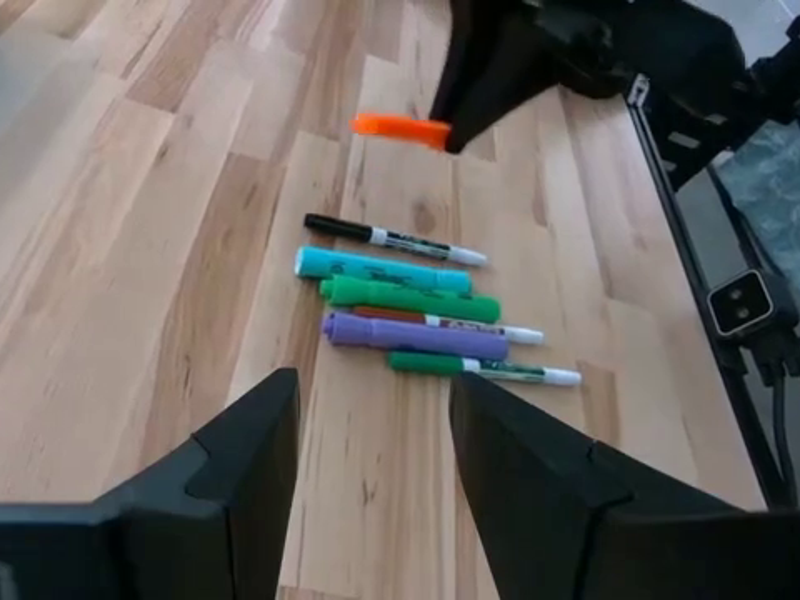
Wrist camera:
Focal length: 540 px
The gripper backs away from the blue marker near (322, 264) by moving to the right.
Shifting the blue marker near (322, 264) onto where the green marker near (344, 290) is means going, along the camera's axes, 1.3 centimeters to the right, 1.7 centimeters down and 0.5 centimeters back.
